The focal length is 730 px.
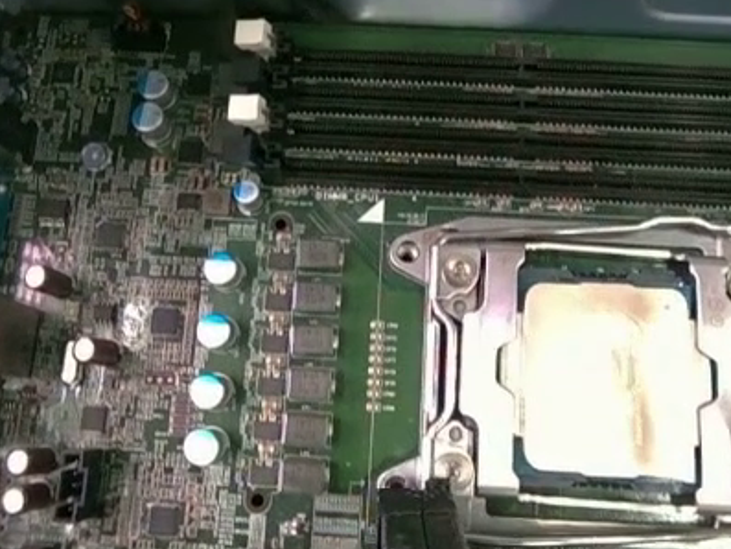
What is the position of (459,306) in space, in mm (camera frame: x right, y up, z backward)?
(22, -7, -175)

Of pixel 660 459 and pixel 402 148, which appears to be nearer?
pixel 660 459

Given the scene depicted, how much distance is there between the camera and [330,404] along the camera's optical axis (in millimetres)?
174

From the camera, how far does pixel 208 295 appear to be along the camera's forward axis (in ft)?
0.59

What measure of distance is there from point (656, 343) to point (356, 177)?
0.08 metres

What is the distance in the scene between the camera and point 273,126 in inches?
6.84

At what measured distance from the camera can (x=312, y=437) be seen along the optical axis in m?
0.17

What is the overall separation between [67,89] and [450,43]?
103 mm

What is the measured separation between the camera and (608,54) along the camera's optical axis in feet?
0.62

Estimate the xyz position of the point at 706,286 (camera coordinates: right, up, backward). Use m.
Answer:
(0.081, -0.003, -0.172)

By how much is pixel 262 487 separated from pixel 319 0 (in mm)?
123

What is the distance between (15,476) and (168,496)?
0.113ft

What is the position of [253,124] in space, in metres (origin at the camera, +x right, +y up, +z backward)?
(-0.027, 0.036, -0.173)

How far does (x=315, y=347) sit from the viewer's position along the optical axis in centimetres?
17.2

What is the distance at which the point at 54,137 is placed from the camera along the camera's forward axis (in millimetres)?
189

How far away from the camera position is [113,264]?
18.3cm

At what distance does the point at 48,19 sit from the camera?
0.20 m

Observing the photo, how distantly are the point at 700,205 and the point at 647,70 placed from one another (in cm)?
3.8

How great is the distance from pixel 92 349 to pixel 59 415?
22 mm

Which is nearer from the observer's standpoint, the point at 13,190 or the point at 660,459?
the point at 660,459
